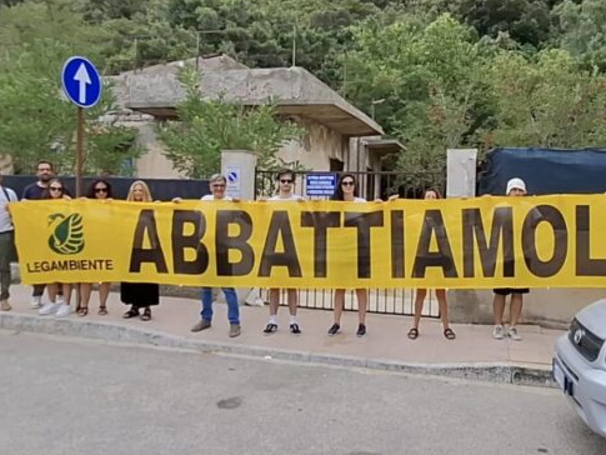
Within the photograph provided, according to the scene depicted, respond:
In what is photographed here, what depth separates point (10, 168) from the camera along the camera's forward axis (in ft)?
40.2

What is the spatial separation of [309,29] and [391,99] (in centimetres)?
1420

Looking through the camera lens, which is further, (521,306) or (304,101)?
(304,101)

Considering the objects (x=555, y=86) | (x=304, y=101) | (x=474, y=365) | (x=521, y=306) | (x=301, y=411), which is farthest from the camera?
(x=555, y=86)

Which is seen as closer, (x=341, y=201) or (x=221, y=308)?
(x=341, y=201)

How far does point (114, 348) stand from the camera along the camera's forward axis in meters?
6.29

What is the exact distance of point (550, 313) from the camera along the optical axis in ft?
21.4

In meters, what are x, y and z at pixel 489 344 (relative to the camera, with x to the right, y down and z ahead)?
(1.99, 1.25, 5.90)

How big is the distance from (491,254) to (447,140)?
493 inches

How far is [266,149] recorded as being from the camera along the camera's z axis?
34.0ft

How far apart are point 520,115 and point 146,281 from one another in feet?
42.5

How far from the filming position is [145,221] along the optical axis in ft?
23.2

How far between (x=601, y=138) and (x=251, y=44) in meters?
25.6

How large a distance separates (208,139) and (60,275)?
152 inches

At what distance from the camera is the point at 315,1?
4462 cm

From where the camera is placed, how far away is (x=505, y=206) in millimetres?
6024

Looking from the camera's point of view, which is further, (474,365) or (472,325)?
(472,325)

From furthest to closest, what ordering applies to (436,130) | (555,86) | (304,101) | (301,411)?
(436,130) → (555,86) → (304,101) → (301,411)

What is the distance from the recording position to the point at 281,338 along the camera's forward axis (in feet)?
20.6

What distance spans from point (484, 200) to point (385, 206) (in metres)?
1.11

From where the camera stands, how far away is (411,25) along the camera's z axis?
101ft

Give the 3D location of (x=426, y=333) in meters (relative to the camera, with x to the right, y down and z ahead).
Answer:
(1.43, 1.21, 6.42)

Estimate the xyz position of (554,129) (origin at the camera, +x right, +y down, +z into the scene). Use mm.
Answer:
(6731, -2625, 14454)
